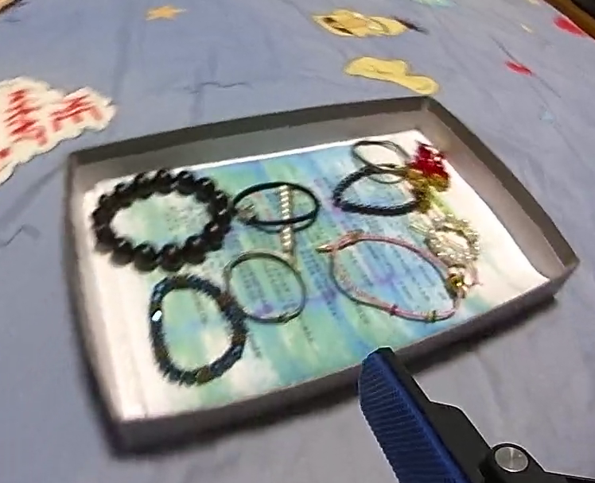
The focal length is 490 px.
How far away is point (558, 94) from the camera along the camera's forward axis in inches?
21.61

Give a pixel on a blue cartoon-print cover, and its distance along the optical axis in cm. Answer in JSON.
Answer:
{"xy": [16, 36], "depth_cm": 44.1}

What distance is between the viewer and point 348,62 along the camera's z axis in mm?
484

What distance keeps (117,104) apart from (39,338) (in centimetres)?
22.4

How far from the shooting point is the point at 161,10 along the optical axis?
52.1cm

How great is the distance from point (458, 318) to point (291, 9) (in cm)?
45.3

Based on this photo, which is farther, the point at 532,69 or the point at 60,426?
the point at 532,69

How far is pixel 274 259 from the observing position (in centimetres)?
29.4

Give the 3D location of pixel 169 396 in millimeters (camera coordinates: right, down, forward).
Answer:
(-59, 75, 221)

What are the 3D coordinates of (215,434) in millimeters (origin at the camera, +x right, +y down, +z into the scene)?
(-35, 90, 213)

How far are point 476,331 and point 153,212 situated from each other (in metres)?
0.211

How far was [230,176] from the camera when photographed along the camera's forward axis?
0.338 m

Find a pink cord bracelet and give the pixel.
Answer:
(394,277)

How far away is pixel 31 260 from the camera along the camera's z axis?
0.257 m

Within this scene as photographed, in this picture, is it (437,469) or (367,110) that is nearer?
(437,469)

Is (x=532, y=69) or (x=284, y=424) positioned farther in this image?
(x=532, y=69)

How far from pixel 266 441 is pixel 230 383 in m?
0.035

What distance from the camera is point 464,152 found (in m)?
0.374

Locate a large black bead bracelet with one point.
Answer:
(161, 218)

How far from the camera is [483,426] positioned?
0.238 metres

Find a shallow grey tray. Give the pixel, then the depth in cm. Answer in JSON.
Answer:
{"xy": [564, 258], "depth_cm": 29.8}
